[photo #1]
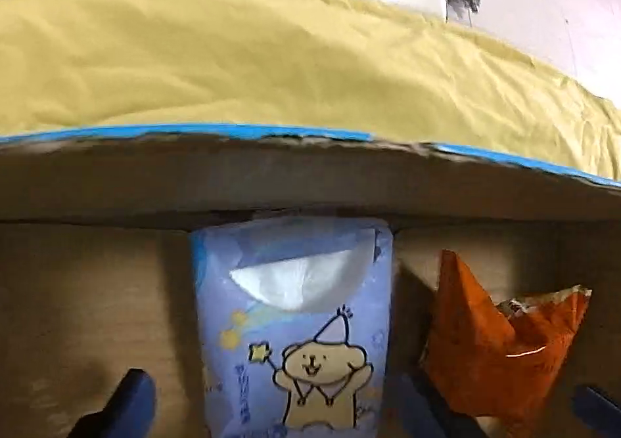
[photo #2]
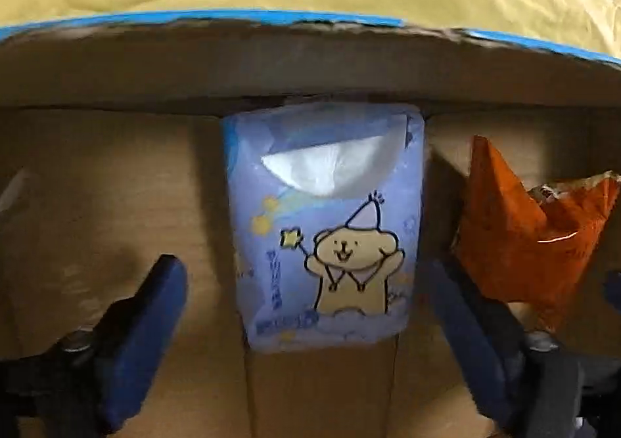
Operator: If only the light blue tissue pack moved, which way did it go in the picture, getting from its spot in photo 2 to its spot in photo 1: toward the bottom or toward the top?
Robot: toward the bottom
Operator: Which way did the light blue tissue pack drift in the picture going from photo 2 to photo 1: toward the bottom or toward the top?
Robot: toward the bottom
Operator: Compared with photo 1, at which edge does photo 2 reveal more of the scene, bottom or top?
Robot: bottom
